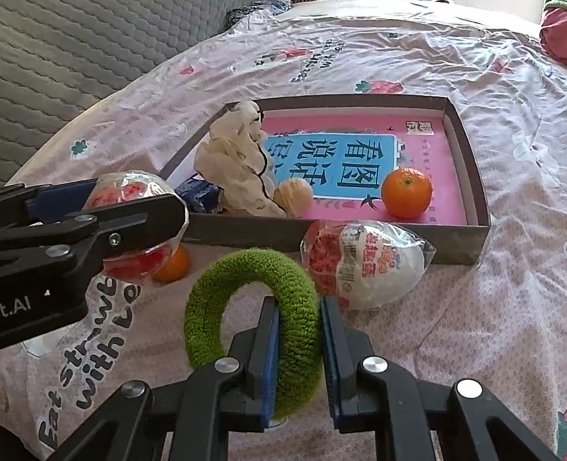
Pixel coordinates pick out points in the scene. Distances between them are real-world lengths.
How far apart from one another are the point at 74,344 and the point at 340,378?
24.9 centimetres

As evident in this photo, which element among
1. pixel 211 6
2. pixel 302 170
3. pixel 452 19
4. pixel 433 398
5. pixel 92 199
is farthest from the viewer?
pixel 211 6

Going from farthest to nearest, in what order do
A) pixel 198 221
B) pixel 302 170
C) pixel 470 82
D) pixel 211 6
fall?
pixel 211 6, pixel 470 82, pixel 302 170, pixel 198 221

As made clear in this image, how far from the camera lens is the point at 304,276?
4.85 inches

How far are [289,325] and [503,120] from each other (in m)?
0.398

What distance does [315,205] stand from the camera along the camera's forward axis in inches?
10.38

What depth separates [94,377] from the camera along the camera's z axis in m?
0.190

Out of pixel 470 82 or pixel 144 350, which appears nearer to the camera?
pixel 144 350

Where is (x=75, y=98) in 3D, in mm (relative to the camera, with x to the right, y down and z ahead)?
(-570, -350, 641)

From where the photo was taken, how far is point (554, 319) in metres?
0.143

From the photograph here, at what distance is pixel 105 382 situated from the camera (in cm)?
18.7

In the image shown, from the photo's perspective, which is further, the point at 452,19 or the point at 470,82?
the point at 452,19

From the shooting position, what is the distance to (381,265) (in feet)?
0.507

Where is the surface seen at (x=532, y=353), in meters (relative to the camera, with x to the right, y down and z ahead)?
(0.150, 0.076, 0.131)

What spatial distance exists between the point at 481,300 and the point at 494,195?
117mm

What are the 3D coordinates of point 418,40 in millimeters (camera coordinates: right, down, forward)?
(292, -420, 541)

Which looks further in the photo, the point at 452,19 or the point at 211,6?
the point at 211,6

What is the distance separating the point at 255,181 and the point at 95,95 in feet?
2.560

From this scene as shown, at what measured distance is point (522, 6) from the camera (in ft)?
4.934

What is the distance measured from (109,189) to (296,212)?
148 millimetres

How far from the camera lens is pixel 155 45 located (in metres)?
0.858

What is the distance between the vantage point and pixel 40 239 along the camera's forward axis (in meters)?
0.071

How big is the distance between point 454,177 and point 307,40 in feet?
1.923
